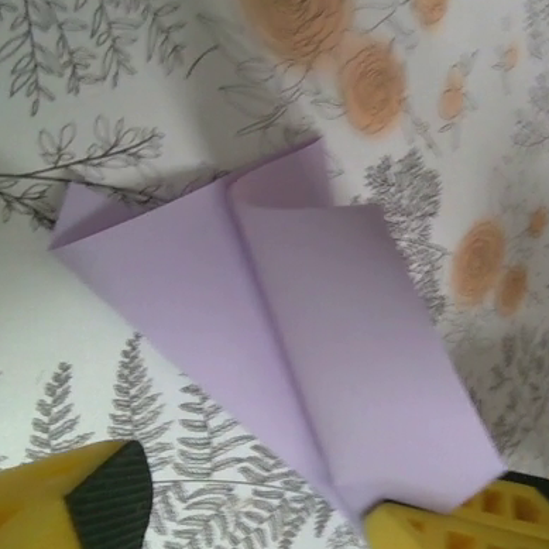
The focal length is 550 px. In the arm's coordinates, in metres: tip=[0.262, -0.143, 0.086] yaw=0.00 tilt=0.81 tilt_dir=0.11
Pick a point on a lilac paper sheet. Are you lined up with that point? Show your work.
Lilac paper sheet: at (275, 292)
Where the gripper would land if it went straight down: (157, 326)
Gap right in the image ≈ 0.030 m
Gap up in the image ≈ 0.004 m
Image right, in the arm's axes = (cos(yaw), sin(yaw)) = (cos(0.00), sin(0.00)) = (1.000, 0.000)
Image up, in the arm's axes = (-sin(yaw), cos(yaw)) = (0.000, 1.000)
Move = gap right * image right + gap up * image up = 0.030 * (1.000, 0.000) + 0.004 * (0.000, 1.000) = (0.030, 0.004) m
New position = tip + move = (0.262, -0.143) + (0.030, 0.004) = (0.292, -0.139) m
Distance to move = sqrt(0.030^2 + 0.004^2) = 0.030 m
Lined up (within 0.02 m)? 0.030 >= 0.02, so no
